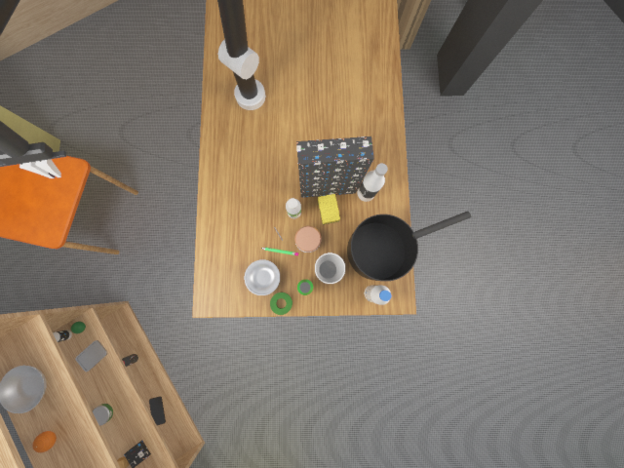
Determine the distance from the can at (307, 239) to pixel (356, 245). 0.16m
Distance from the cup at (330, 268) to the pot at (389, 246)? 0.21m
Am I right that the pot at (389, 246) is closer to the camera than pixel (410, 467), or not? yes
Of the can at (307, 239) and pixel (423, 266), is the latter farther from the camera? yes
